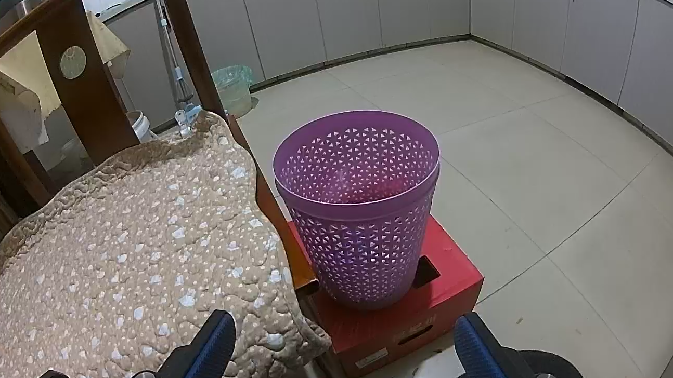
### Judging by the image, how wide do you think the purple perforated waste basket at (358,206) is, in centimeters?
Around 18.5 centimeters across.

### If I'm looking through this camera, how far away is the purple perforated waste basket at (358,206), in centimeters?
About 31.5 centimeters.

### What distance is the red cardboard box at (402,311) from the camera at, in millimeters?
Roughly 515 millimeters from the viewpoint.

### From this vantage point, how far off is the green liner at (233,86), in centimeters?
The camera is 133.3 centimeters from the green liner at (233,86).

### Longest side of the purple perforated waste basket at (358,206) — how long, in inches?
11.4 inches.

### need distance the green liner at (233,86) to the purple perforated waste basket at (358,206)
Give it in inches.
roughly 51.7 inches

